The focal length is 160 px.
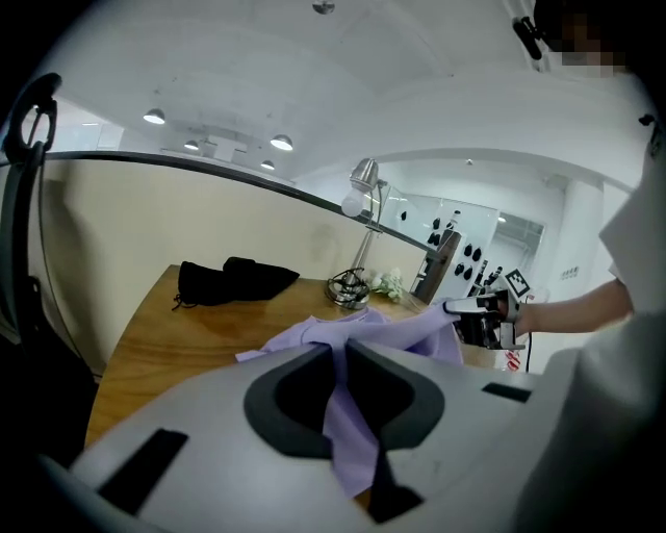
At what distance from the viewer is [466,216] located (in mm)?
2615

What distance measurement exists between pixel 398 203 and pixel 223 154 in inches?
209.81

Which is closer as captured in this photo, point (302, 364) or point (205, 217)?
point (302, 364)

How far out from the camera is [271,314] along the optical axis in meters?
0.321

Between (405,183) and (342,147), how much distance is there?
2027 millimetres

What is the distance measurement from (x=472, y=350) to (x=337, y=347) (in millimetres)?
611

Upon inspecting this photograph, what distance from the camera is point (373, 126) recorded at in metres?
2.147

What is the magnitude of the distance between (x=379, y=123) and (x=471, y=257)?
296.4 cm

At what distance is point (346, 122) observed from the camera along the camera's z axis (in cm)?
257.1

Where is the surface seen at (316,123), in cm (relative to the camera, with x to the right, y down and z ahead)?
(-43.2, -310.4, 274.9)

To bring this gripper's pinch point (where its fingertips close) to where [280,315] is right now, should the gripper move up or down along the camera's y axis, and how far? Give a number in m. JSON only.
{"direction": "down", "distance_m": 0.062}

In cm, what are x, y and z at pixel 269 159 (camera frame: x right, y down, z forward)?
(-202.2, -314.3, 398.6)

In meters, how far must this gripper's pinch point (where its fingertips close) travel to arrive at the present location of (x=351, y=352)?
0.014

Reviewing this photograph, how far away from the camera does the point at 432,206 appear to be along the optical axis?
326.7 centimetres

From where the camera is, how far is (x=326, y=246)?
0.550m

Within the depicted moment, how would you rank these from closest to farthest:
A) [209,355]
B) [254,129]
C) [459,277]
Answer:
[209,355], [459,277], [254,129]

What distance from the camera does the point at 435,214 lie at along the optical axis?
3.198m

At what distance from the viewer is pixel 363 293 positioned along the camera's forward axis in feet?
1.559

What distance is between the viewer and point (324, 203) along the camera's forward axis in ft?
1.664

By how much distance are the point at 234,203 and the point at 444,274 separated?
174.5 centimetres

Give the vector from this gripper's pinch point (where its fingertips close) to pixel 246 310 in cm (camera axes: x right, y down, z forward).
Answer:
(-20.1, 4.5, 19.1)

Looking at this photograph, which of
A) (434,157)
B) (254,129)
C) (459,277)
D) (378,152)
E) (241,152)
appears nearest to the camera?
(434,157)

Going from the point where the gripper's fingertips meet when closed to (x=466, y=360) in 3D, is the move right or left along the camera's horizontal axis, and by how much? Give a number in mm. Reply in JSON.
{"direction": "right", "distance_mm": 378}

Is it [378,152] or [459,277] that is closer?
[378,152]

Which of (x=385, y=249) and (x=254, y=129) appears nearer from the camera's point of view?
(x=385, y=249)

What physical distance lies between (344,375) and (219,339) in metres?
0.232

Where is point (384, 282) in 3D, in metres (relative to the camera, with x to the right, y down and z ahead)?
(0.199, 0.076, 0.634)
